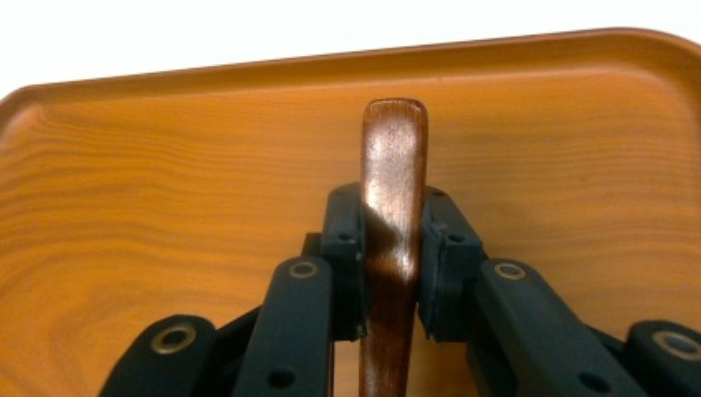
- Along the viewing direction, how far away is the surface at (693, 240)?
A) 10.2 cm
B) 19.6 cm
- A
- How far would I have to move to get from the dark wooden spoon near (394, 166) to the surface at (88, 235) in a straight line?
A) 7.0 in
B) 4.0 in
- A
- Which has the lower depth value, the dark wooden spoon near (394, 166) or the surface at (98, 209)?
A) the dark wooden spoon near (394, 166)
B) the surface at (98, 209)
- A
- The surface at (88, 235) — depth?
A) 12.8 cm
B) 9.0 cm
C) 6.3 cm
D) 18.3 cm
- D
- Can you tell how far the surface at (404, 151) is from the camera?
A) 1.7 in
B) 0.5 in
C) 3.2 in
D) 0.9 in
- C
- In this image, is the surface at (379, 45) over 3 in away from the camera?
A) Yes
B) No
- A
